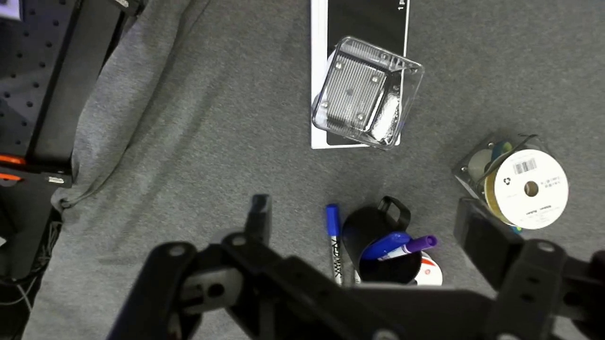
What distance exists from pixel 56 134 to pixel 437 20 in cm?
51.4

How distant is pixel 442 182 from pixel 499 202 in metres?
0.103

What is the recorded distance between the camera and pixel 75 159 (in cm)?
42.8

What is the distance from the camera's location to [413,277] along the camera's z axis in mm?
442

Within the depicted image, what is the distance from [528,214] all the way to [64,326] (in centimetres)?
66.6

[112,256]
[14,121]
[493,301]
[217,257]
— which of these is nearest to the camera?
[493,301]

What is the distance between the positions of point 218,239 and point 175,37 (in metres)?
0.277

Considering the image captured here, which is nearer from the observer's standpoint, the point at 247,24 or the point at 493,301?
the point at 493,301

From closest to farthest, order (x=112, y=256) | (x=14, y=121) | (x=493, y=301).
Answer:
(x=493, y=301) < (x=14, y=121) < (x=112, y=256)

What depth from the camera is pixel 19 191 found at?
0.453 meters

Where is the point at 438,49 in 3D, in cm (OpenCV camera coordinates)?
(18.2, -16.5, 46.7)

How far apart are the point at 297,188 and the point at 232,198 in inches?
3.67

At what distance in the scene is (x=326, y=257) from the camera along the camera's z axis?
540mm

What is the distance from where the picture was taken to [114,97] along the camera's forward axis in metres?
0.410

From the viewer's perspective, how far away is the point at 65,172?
0.427 meters

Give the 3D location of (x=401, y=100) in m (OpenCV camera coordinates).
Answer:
(0.128, -0.092, 0.449)

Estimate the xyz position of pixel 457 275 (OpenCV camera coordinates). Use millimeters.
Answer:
(259, 173, 582)

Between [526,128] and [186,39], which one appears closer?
[186,39]

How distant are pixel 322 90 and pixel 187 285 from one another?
1.207 feet

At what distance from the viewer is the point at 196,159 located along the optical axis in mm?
470

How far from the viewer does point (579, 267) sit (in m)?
0.112

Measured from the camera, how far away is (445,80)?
481 millimetres
